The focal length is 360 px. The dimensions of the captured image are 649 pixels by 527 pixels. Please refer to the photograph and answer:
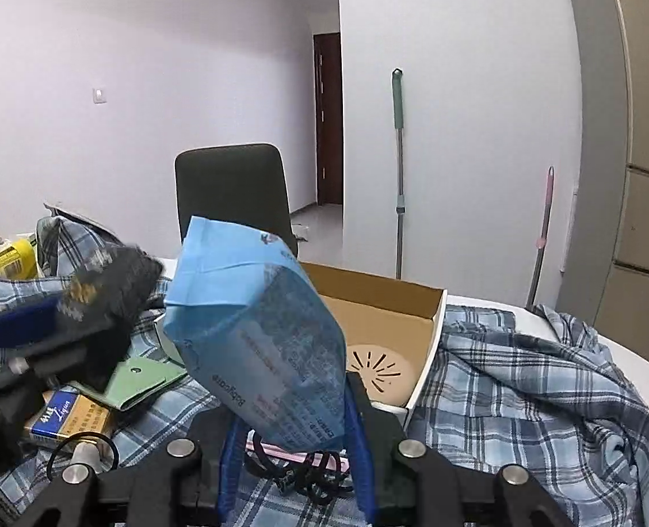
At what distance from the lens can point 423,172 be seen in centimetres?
131.3

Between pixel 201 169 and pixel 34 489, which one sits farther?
pixel 201 169

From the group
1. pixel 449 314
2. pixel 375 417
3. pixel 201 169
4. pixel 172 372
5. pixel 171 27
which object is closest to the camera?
pixel 375 417

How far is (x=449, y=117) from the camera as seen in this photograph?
1204 millimetres

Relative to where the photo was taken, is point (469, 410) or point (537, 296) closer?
point (469, 410)

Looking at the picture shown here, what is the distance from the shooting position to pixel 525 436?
22.8 centimetres

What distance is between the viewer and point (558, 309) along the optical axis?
46.67 inches

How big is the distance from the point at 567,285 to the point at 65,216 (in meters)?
1.534

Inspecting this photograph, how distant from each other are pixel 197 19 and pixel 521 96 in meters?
2.212

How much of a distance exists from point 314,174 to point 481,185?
3214 mm

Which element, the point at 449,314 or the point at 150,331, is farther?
the point at 449,314

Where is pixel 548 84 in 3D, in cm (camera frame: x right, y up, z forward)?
(84.2, 67.1, 99.4)

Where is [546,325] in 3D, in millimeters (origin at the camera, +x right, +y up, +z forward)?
(295, -75, 395)

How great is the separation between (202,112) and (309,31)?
90.75 inches

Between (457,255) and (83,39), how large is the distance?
6.992 feet

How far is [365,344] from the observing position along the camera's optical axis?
344mm

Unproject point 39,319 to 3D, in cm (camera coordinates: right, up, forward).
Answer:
(-14.0, -2.5, 13.2)

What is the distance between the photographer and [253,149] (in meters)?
1.048

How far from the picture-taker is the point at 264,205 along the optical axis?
1145 mm

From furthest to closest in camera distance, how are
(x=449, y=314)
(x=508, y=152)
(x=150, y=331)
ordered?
(x=508, y=152) > (x=449, y=314) > (x=150, y=331)

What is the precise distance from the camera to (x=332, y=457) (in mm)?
205

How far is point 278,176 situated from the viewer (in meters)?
1.131

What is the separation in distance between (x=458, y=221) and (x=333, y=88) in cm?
317.8
